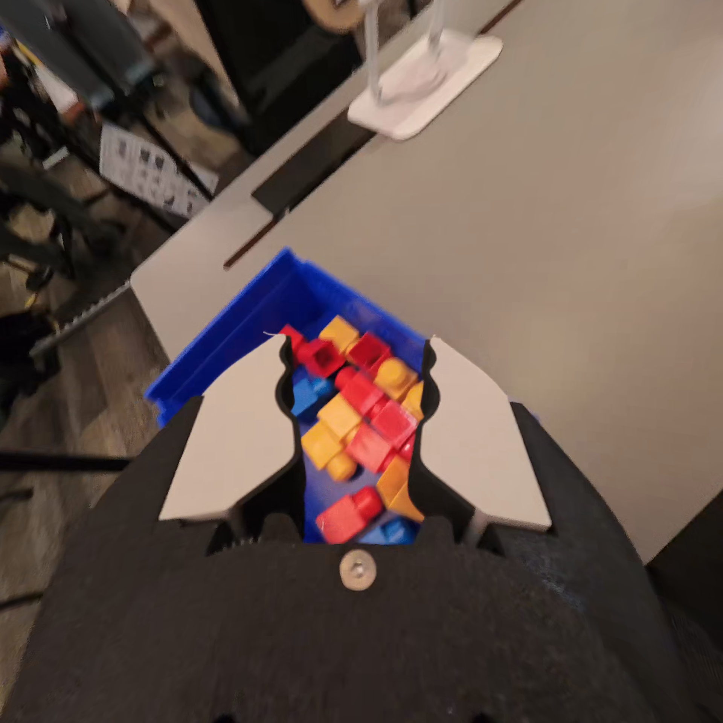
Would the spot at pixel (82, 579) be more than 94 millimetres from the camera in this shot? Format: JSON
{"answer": false}
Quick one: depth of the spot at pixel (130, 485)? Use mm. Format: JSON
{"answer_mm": 65}
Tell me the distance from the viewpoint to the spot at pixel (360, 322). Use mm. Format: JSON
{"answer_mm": 313}
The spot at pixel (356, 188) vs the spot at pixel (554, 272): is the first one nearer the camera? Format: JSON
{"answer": false}
